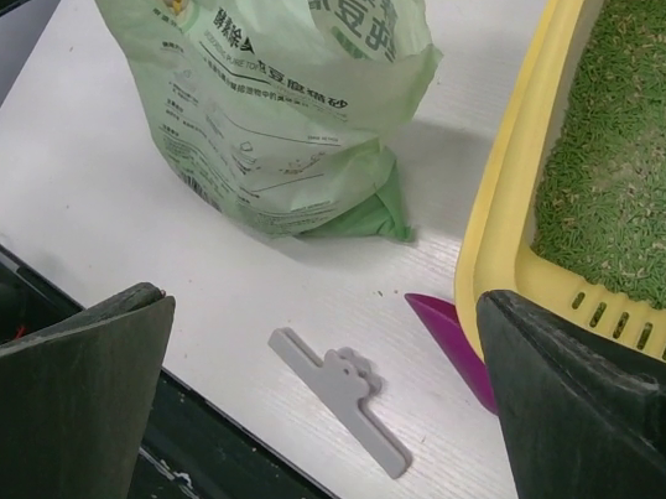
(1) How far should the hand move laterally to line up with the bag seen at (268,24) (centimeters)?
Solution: 3.2 cm left
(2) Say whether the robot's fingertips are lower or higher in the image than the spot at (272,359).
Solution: higher
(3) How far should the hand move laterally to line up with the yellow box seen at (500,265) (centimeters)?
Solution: 9.8 cm right
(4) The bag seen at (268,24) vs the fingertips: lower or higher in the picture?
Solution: higher
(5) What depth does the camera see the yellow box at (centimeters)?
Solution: 30.2 cm
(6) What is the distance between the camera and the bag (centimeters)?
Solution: 28.1 cm
